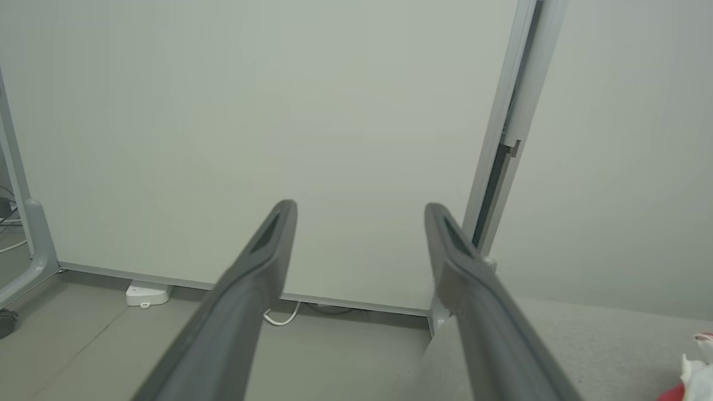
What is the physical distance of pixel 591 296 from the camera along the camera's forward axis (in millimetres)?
720

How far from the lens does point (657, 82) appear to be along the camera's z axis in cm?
53.1

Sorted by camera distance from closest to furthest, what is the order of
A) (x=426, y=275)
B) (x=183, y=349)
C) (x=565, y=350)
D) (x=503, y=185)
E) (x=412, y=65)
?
(x=183, y=349), (x=565, y=350), (x=412, y=65), (x=503, y=185), (x=426, y=275)

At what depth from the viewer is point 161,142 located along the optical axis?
2.122ft

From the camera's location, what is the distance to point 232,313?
0.070 meters

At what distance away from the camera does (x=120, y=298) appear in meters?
0.809

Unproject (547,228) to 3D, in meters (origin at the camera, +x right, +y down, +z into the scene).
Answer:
(0.395, 0.057, 0.661)

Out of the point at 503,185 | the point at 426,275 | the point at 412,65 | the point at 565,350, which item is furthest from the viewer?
the point at 426,275

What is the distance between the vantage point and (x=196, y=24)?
1.822 ft

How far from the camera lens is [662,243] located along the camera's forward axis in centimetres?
65.4

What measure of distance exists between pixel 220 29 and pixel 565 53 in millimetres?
595

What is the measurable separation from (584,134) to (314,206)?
535mm

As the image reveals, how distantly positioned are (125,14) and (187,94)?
6.51 inches

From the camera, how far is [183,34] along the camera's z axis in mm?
564

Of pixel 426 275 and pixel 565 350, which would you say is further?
pixel 426 275

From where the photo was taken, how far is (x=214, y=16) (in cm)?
54.9

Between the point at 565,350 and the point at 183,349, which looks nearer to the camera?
the point at 183,349

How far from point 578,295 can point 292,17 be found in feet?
2.721

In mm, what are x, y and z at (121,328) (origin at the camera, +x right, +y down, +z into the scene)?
(-527, 288, 727)

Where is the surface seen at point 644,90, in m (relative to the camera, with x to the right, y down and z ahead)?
(0.508, -0.194, 0.539)

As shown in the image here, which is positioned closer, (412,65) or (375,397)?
(412,65)

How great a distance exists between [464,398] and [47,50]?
883mm

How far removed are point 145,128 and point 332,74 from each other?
38.7 centimetres
